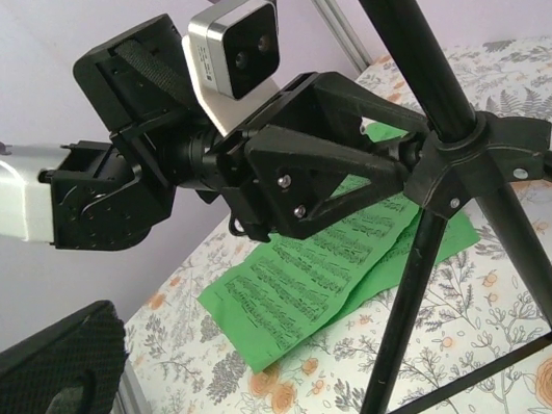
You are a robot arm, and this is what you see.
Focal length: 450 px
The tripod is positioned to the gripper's right.
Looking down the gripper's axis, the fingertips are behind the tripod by 11 centimetres.
